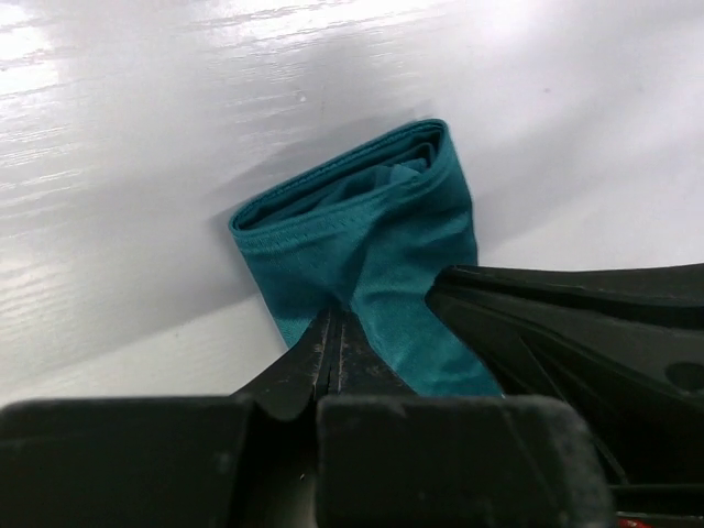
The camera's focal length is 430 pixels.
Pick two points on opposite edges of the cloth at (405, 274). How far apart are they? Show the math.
True size ≈ 9.0 cm
Edges: (275, 319), (477, 251)
Size in the image = √((477 - 275)² + (319 - 251)²) = 213 px
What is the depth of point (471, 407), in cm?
3.4
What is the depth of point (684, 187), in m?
0.262
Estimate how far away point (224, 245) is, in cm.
14.7
